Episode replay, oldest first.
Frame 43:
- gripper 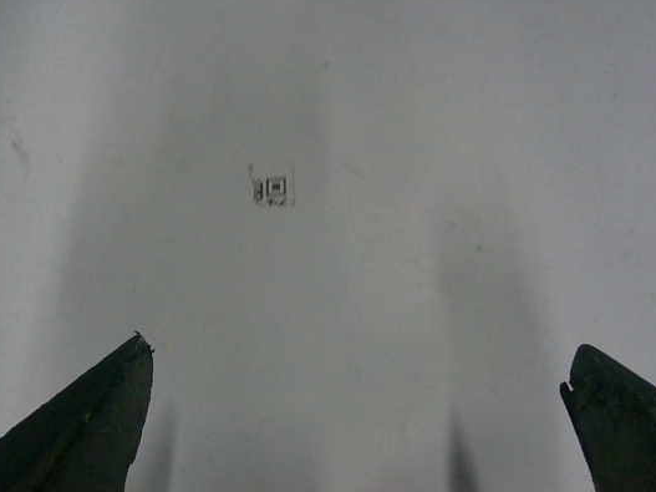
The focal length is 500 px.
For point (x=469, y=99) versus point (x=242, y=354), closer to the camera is point (x=242, y=354).
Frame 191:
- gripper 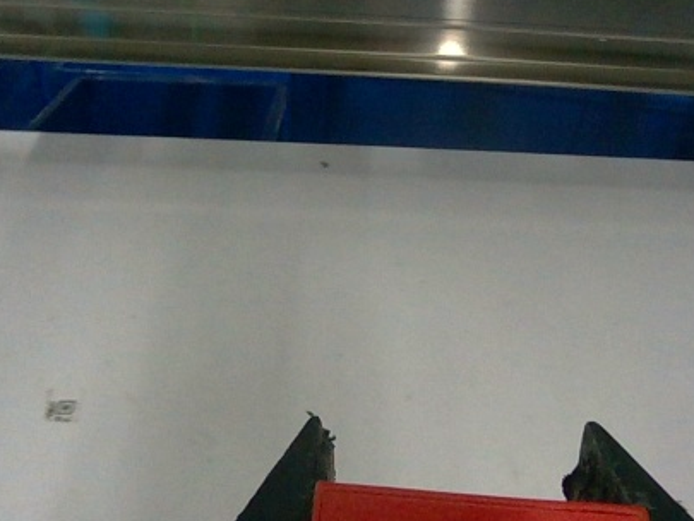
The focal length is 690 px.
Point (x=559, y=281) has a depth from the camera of 16.6 in.
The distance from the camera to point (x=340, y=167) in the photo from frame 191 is 19.7 in.
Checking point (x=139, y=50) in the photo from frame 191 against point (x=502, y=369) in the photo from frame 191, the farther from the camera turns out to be point (x=139, y=50) in the photo from frame 191.
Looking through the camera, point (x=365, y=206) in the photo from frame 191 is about 18.5 in away.
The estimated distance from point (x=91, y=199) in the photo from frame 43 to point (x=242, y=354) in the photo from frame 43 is 3.6 in.
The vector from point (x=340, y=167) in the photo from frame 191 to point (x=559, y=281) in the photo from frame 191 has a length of 7.0 in.
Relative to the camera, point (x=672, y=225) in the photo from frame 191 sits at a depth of 18.3 in.
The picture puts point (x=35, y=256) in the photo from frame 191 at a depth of 16.9 in.
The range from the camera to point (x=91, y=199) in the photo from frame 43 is 7.8 in.
